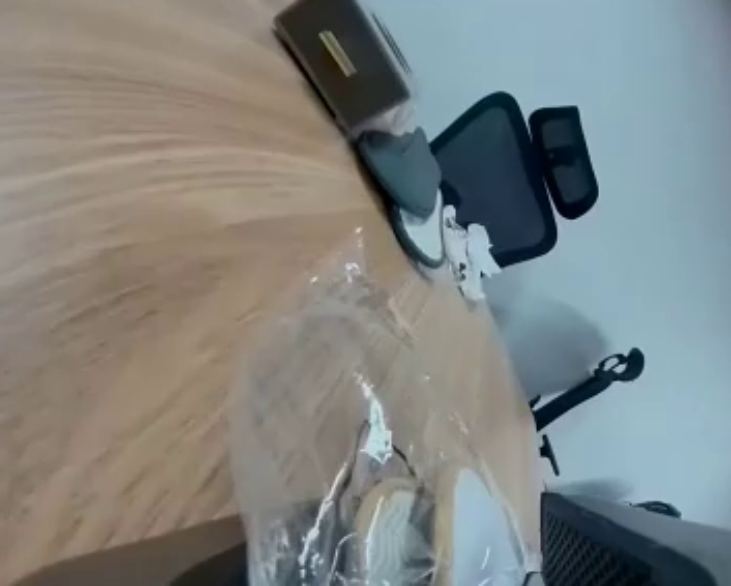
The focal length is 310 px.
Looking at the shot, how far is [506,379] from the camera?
523 mm

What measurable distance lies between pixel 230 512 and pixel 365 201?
0.232 meters

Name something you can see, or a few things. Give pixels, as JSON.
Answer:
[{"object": "plastic bag", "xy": [315, 427]}, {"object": "footwear", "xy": [475, 555]}]

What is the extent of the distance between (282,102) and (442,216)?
0.259 meters

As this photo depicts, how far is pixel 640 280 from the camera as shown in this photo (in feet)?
3.647

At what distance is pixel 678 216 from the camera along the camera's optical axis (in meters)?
0.974

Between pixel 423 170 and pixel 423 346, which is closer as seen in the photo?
pixel 423 346

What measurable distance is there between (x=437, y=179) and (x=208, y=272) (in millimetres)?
383

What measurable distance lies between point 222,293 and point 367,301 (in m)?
0.098

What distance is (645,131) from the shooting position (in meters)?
0.957

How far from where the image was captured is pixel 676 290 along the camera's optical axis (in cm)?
104.5

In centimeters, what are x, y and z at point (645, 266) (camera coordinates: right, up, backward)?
(124.8, 17.8, -108.9)

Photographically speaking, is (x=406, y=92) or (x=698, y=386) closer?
(x=406, y=92)

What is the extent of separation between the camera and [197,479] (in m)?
0.073

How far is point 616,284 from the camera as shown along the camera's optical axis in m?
1.165

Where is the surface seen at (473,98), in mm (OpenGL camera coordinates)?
(414, 847, -1211)

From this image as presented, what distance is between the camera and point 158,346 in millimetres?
83

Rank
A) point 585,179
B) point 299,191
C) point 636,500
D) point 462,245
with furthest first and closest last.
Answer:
point 636,500 → point 585,179 → point 462,245 → point 299,191
